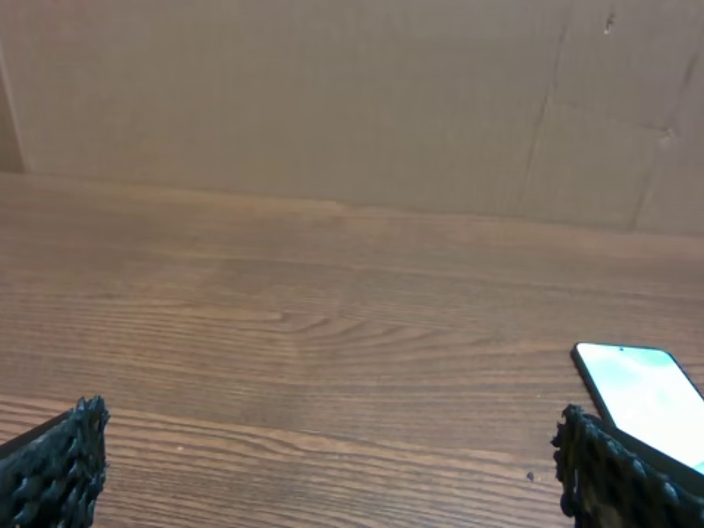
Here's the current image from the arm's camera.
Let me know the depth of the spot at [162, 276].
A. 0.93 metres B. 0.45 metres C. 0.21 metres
B
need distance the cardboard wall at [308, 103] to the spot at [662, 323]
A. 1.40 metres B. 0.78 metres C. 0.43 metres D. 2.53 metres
C
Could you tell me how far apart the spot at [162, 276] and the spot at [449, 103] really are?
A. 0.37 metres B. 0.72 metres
A
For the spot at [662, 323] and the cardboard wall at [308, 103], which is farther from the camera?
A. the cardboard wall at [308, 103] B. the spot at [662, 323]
A
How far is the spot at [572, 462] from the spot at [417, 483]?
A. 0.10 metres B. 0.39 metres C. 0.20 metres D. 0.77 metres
C
